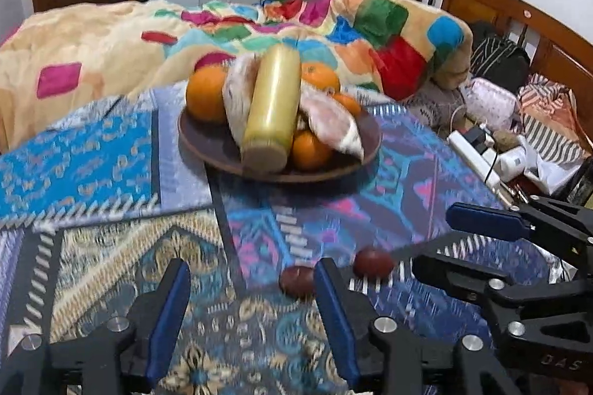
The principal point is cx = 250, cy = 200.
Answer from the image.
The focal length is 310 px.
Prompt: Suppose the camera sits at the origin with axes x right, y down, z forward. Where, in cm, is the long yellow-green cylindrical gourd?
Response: (0.9, -3.1, 20.6)

